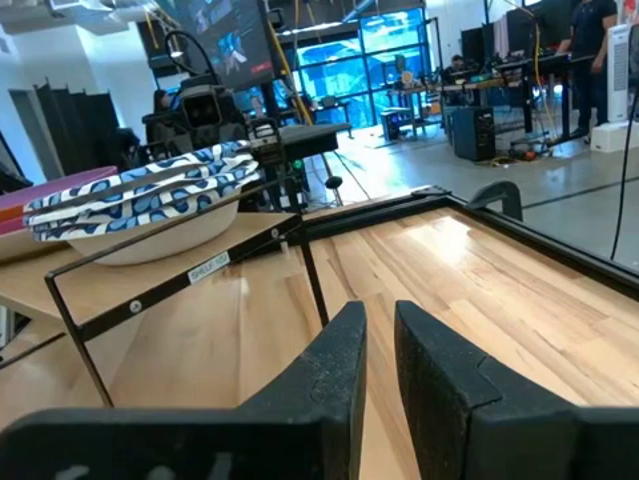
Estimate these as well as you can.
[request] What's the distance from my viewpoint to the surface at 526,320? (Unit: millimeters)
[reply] Approx. 410 mm.
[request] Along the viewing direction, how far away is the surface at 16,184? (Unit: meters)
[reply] Approx. 0.672 m.
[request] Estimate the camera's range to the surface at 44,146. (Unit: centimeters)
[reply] Approx. 506.8 cm.
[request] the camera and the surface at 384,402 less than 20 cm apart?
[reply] No.
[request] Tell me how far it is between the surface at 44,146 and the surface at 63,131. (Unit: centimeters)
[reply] Approx. 26.3 cm.
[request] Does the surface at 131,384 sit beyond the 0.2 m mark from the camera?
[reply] Yes.
